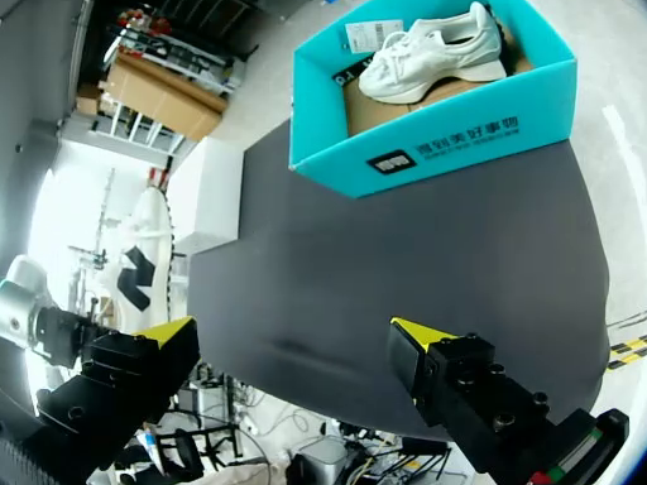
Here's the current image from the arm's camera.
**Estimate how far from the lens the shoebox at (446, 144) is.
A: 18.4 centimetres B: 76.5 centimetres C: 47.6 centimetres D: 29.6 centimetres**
D

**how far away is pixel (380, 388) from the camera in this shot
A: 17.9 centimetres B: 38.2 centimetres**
B

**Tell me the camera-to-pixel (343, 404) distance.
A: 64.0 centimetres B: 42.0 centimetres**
B

